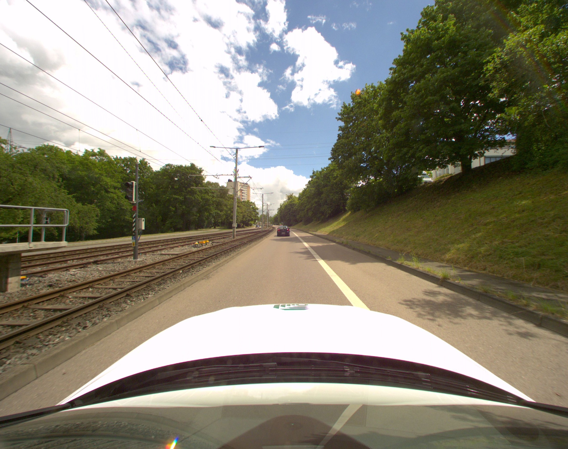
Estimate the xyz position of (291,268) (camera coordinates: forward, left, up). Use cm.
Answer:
(756, -14, -157)

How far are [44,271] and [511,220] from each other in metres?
15.2

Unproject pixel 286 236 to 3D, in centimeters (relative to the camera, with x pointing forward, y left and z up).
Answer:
(2871, 13, -174)

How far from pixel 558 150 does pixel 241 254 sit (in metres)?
14.7

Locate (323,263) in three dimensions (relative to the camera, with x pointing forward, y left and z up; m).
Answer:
(8.35, -1.40, -1.55)

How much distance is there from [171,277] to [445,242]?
9735 mm

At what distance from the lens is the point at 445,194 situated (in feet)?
48.6

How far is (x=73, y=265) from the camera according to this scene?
28.8ft

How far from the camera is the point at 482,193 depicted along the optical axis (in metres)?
11.4

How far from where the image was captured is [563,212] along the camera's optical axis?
588cm

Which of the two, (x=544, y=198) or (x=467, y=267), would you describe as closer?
(x=467, y=267)

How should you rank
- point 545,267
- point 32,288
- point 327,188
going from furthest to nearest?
1. point 327,188
2. point 32,288
3. point 545,267

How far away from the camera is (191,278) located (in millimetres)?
5714

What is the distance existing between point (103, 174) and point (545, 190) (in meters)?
56.1

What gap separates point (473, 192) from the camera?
12.0m

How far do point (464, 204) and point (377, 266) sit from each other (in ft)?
24.2

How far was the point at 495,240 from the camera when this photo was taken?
6.50 meters

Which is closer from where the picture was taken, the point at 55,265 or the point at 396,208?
the point at 55,265

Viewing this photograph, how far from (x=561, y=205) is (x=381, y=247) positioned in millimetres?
6604

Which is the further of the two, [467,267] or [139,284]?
[467,267]

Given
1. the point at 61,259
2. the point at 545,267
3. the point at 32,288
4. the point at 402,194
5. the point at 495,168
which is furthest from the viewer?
the point at 402,194

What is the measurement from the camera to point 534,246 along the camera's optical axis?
540 centimetres

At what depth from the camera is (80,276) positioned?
21.5ft
